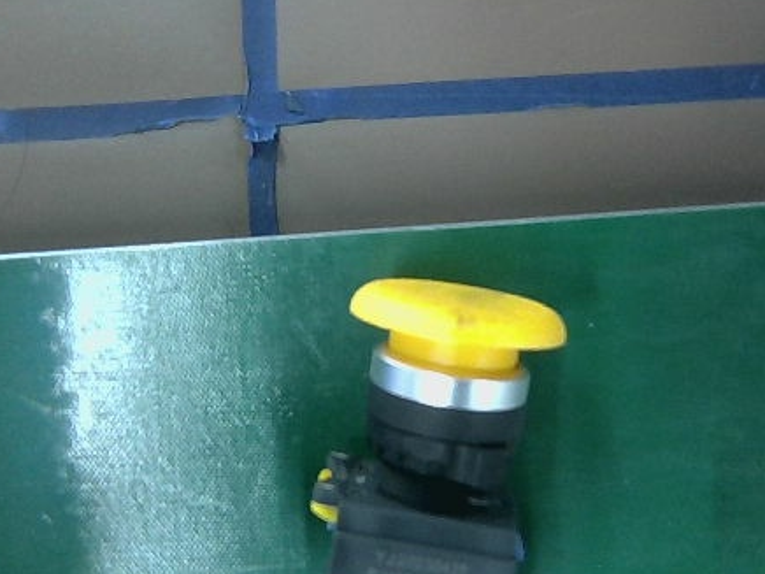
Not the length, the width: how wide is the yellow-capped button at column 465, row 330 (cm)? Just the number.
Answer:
1.8
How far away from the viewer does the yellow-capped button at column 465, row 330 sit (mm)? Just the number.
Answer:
157
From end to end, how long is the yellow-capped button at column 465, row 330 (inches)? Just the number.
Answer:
1.7
